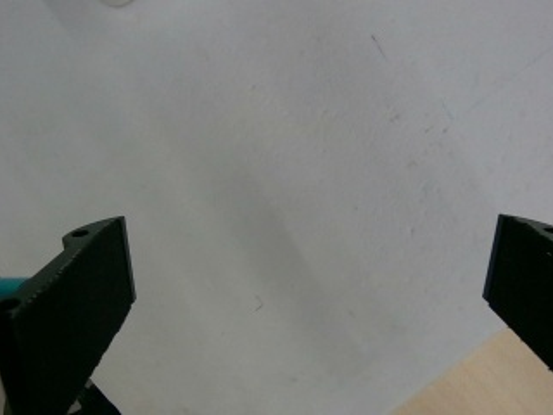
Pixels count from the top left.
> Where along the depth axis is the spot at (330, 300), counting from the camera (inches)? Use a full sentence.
From the viewpoint of this photo, the spot at (330, 300) is 8.5 inches away.
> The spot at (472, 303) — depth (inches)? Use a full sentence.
Seen from the camera, the spot at (472, 303) lies at a depth of 8.9 inches.
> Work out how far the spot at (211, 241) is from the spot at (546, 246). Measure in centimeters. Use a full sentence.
The segment joining the spot at (211, 241) and the spot at (546, 246) has a length of 15.6 centimeters.
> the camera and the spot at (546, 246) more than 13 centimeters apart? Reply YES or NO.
NO
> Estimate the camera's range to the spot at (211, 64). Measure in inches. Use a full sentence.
The spot at (211, 64) lies at roughly 7.7 inches from the camera.
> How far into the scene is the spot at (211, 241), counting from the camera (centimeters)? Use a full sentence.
Relative to the camera, the spot at (211, 241) sits at a depth of 20.5 centimeters.
